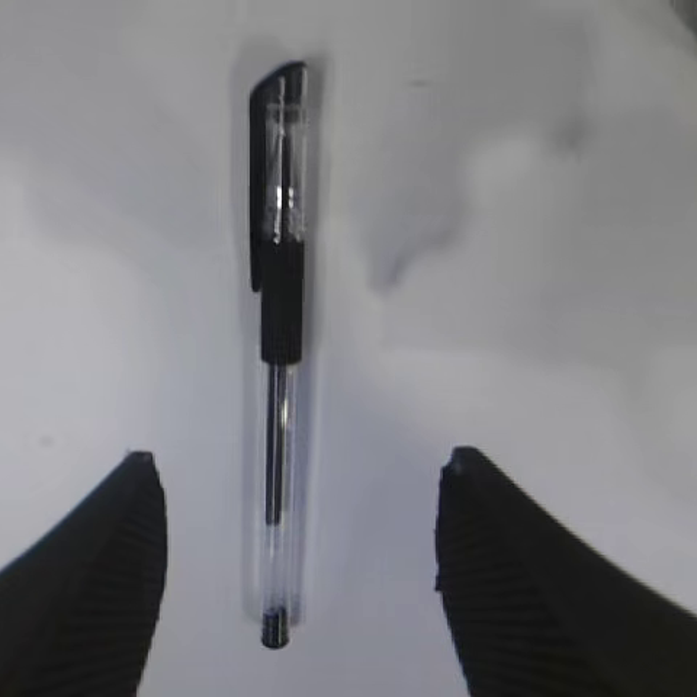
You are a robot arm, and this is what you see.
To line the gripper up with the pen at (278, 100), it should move 0.1 in left and 2.1 in up.
